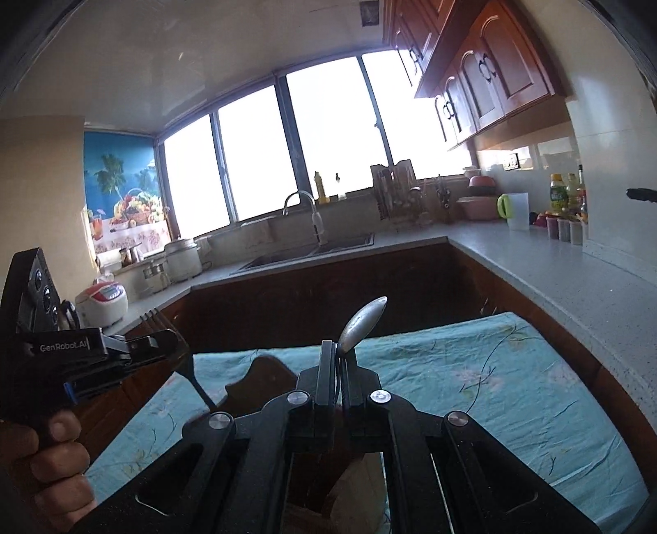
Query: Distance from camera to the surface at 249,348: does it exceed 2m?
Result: No.
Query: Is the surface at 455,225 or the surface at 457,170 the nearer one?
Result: The surface at 455,225.
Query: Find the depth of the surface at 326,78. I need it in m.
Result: 1.49m.
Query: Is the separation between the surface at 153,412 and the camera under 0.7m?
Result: Yes.
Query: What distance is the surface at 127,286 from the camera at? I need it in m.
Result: 1.29m.
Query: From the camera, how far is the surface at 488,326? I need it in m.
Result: 0.40m.
